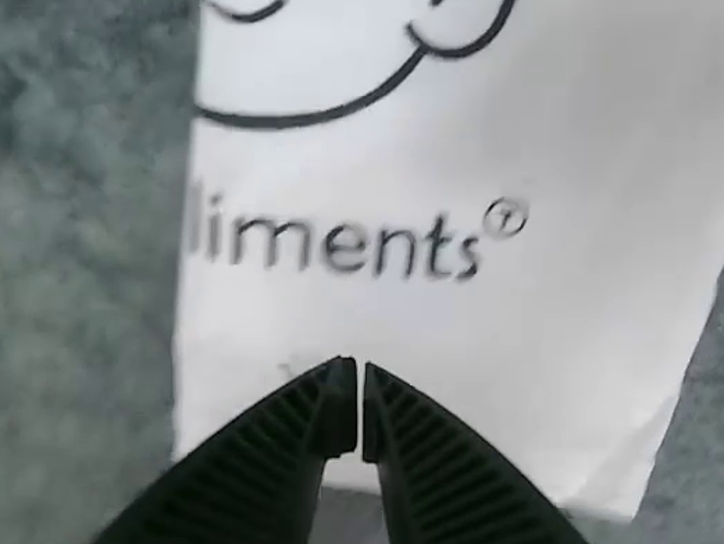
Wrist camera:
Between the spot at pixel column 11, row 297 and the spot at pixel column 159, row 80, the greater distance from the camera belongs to the spot at pixel column 11, row 297.
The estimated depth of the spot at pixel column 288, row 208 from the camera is 18.2 cm.
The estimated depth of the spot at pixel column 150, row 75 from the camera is 17.3 cm.
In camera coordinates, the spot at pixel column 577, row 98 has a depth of 16.6 cm.
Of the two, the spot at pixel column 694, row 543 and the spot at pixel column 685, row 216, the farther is the spot at pixel column 694, row 543.
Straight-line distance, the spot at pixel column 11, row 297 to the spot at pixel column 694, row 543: 25.0 cm.
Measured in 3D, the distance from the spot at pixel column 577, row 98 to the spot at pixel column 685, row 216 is 4.7 cm.
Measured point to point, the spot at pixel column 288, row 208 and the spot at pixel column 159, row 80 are 4.8 cm apart.
